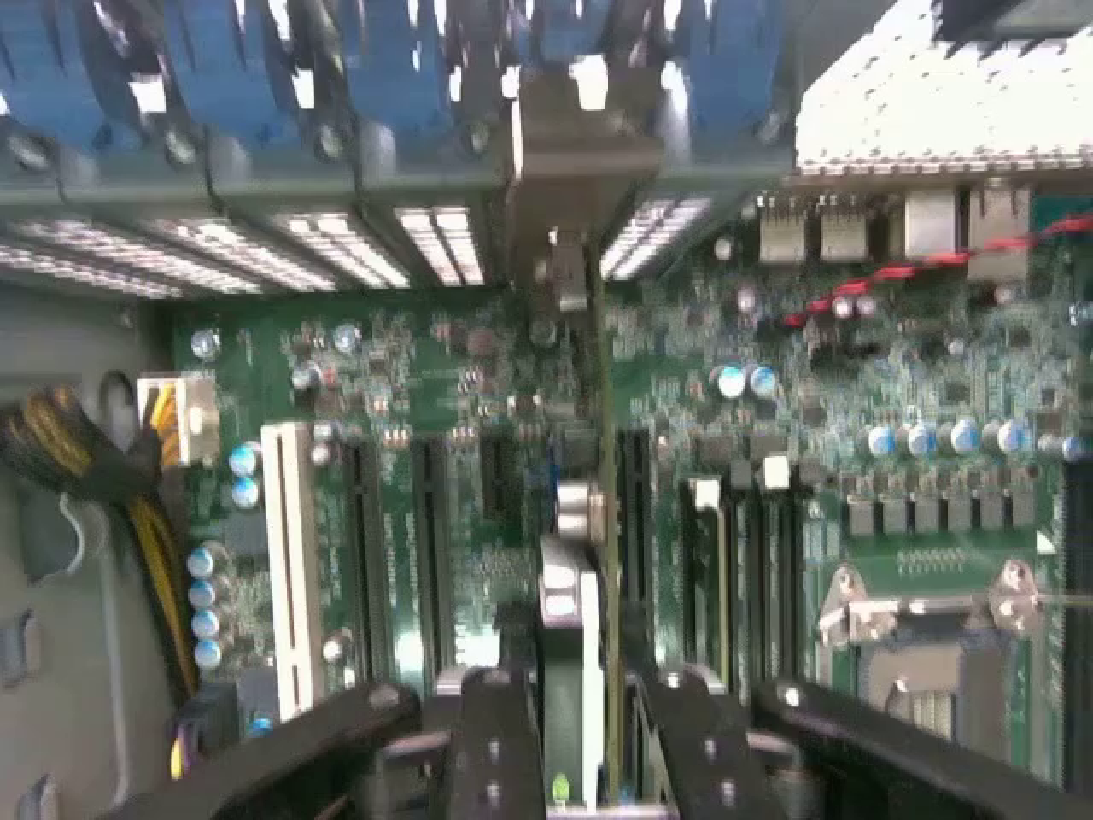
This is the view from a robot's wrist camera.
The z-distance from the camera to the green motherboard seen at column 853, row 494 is 21 centimetres.
